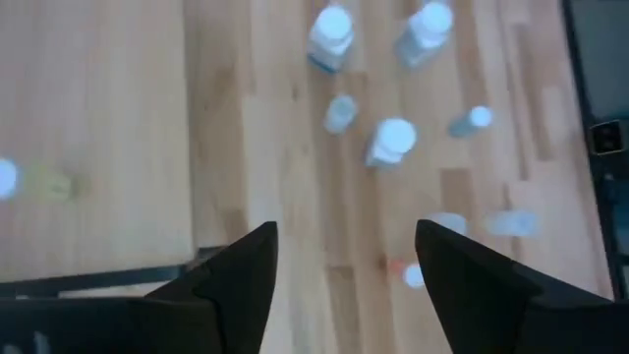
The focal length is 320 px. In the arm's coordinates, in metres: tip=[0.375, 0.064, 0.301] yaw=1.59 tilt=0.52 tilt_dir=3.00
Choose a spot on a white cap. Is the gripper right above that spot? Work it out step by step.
White cap: at (10, 172)
Going straight down, the gripper lands at: (305, 233)
Gap right in the picture ≈ -0.191 m
Gap up in the picture ≈ 0.039 m
Picture right, in the arm's axes = (cos(yaw), sin(yaw)) = (cos(1.59), sin(1.59)) = (-0.019, 1.000)
Picture up, in the arm's axes = (-sin(yaw), cos(yaw)) = (-1.000, -0.019)
Move = gap right · picture right + gap up · picture up = -0.191 · (-0.019, 1.000) + 0.039 · (-1.000, -0.019) = (-0.035, -0.192) m
New position = tip + move = (0.375, 0.064) + (-0.035, -0.192) = (0.340, -0.128) m
Distance to move = √((-0.035)² + (-0.192)²) = 0.195 m
Lined up (within 0.02 m)? 0.195 ≥ 0.02, so no
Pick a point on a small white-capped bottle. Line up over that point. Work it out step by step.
Small white-capped bottle: at (423, 39)
Going straight down, the gripper lands at: (305, 233)
Gap right in the picture ≈ 0.143 m
Gap up in the picture ≈ 0.236 m
Picture right, in the arm's axes = (cos(yaw), sin(yaw)) = (cos(1.59), sin(1.59)) = (-0.019, 1.000)
Picture up, in the arm's axes = (-sin(yaw), cos(yaw)) = (-1.000, -0.019)
Move = gap right · picture right + gap up · picture up = 0.143 · (-0.019, 1.000) + 0.236 · (-1.000, -0.019) = (-0.239, 0.139) m
New position = tip + move = (0.375, 0.064) + (-0.239, 0.139) = (0.136, 0.203) m
Distance to move = √((-0.239)² + 0.139²) = 0.276 m
Lined up to begin with (within 0.02 m)? 0.276 ≥ 0.02, so no
